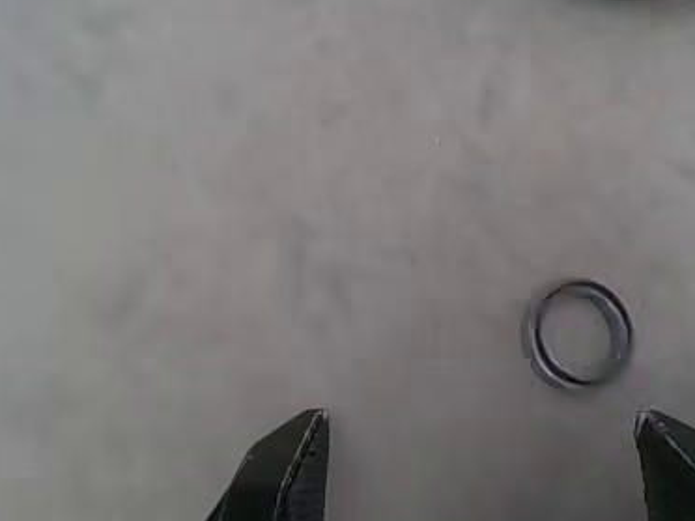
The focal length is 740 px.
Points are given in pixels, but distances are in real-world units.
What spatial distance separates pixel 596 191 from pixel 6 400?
9.3 cm

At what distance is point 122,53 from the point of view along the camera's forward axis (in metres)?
0.116

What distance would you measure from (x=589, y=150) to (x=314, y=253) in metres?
0.049

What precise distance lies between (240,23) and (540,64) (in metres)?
0.049

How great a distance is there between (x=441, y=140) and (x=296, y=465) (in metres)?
0.058

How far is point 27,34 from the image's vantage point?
115mm

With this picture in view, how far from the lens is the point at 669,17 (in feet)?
0.423

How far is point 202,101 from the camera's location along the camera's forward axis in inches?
4.55

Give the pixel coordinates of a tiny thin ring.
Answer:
(578, 335)

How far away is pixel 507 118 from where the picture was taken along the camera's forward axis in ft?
0.396

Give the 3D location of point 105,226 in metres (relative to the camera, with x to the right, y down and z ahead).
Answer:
(-0.034, -0.005, 0.109)

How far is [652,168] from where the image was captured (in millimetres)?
121

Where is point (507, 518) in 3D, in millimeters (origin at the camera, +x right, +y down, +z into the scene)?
(23, 37, 101)

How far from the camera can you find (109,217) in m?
0.110

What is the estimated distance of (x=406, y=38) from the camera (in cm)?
12.2
